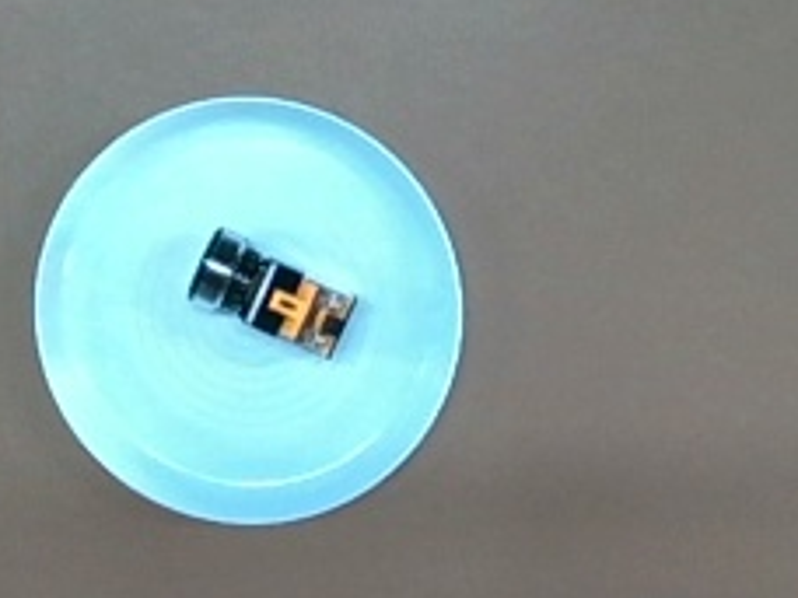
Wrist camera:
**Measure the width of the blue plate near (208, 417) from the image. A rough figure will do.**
Approximately 18 centimeters.

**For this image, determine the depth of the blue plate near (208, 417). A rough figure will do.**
Approximately 61 centimeters.

